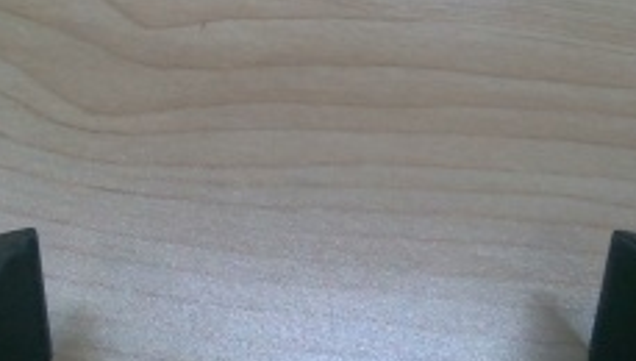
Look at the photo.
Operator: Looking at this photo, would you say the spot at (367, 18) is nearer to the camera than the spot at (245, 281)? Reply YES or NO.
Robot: NO.
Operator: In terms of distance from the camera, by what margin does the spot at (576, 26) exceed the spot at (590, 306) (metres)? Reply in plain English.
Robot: Roughly 0.032 m.
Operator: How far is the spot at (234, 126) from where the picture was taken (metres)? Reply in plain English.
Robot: It's 0.124 m away.
